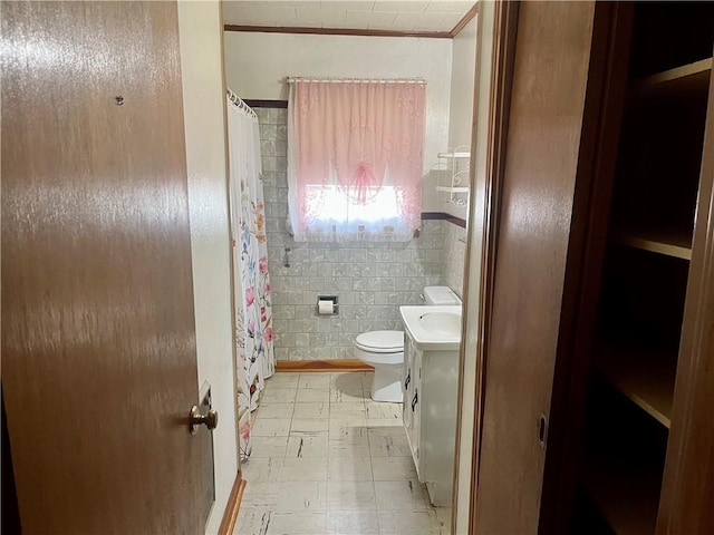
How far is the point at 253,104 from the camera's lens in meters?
3.65

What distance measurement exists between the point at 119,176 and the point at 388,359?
9.22 feet

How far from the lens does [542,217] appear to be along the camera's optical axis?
1191mm

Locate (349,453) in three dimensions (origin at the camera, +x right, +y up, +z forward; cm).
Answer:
(-4, -105, 286)

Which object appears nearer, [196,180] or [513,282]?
[513,282]

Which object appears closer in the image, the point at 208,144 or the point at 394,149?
the point at 208,144

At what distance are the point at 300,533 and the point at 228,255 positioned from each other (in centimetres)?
126

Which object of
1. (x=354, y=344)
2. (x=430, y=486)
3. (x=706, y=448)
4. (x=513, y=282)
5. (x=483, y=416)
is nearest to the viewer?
(x=706, y=448)

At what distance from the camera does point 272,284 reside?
390 centimetres

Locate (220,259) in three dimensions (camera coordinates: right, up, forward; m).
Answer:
(-0.55, 0.03, 2.03)

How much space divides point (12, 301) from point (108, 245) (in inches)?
8.5

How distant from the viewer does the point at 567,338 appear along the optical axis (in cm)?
110

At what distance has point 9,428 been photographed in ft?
1.60

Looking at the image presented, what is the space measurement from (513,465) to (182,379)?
2.93 ft

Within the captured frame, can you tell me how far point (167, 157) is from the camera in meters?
0.96

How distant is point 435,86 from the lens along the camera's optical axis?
3.67m

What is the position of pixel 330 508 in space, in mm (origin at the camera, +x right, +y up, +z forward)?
(-124, -1141, 2381)

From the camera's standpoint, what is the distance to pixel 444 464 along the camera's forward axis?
241 cm

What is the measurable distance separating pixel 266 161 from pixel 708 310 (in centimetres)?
334

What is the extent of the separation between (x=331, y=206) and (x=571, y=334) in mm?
2795

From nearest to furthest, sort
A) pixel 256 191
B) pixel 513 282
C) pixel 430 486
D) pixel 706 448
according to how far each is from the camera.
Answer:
pixel 706 448
pixel 513 282
pixel 430 486
pixel 256 191

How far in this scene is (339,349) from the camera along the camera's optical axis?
4.03 metres

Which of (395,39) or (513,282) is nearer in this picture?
(513,282)
